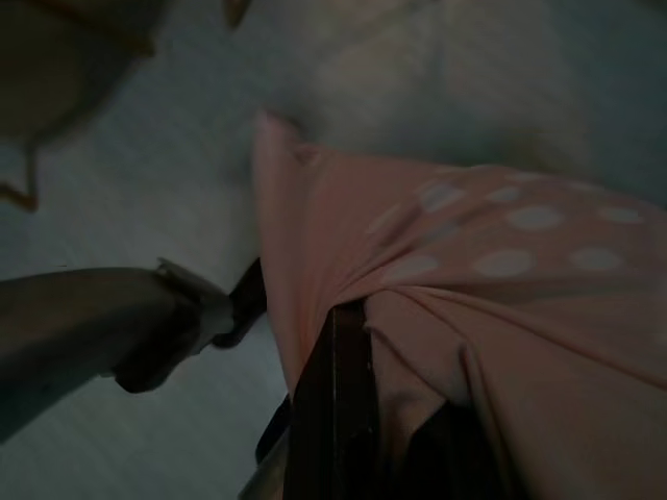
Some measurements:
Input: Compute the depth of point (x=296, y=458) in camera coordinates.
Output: 0.062 m
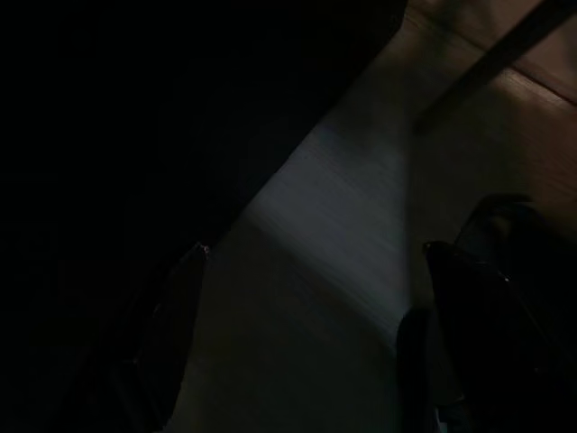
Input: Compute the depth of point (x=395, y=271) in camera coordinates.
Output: 0.523 m
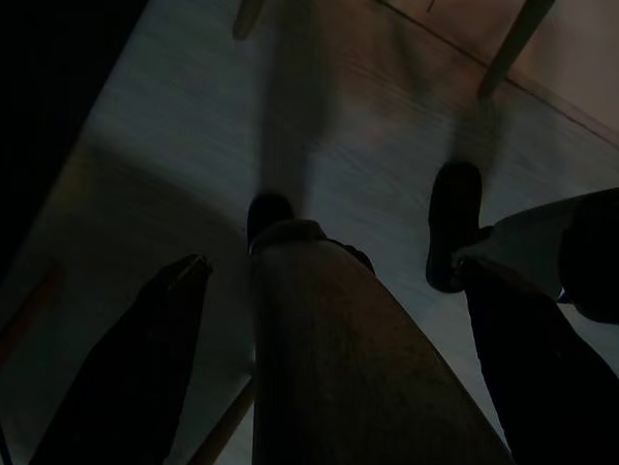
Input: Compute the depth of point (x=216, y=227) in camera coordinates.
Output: 0.606 m
